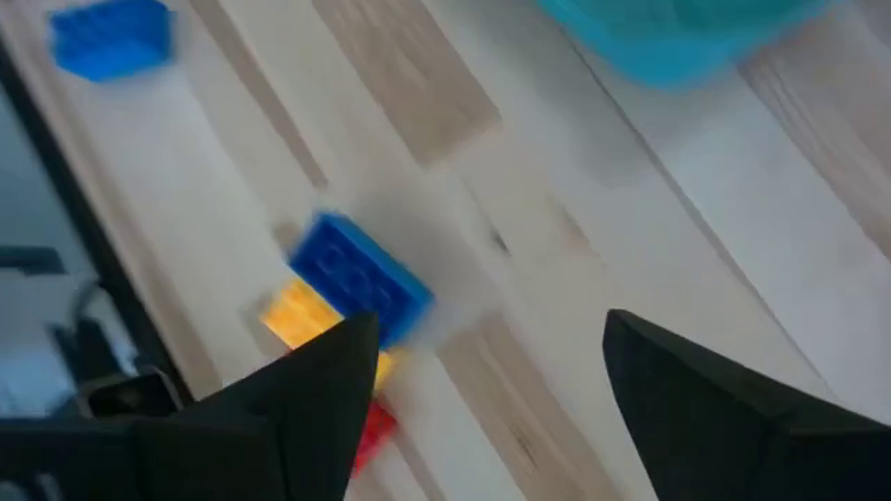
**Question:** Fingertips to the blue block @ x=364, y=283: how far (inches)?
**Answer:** 4.3 inches

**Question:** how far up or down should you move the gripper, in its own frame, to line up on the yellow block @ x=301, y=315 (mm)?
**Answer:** Down 47 millimeters

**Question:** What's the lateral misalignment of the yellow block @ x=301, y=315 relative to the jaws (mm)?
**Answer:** Left 82 millimeters

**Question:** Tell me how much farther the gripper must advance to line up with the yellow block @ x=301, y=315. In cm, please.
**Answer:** 9.5 centimeters

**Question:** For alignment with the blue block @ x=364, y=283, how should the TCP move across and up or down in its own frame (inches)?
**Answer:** Left 2.0 inches, down 1.2 inches

